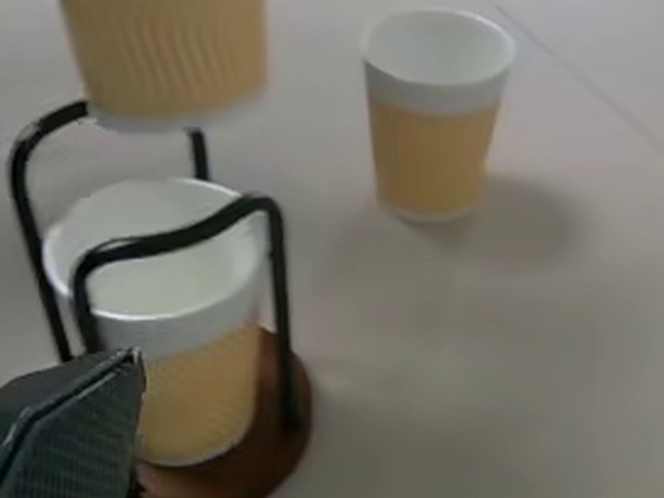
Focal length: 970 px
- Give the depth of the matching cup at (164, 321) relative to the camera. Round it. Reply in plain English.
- From the viewpoint of this photo, the matching cup at (164, 321) is 30 cm away.
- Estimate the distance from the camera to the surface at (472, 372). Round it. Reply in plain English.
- Measured from the camera, the surface at (472, 372) is 40 cm away.
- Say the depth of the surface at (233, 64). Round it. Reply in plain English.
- The camera sees the surface at (233, 64) at a depth of 29 cm.
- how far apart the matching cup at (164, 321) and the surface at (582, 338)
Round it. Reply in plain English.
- The real-world distance between the matching cup at (164, 321) and the surface at (582, 338) is approximately 20 cm.
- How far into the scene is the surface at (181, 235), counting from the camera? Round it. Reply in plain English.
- The surface at (181, 235) lies at roughly 28 cm from the camera.
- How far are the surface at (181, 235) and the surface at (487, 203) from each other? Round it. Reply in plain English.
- The Euclidean distance from the surface at (181, 235) to the surface at (487, 203) measures 23 cm.
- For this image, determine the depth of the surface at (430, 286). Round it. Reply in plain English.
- The estimated depth of the surface at (430, 286) from the camera is 44 cm.
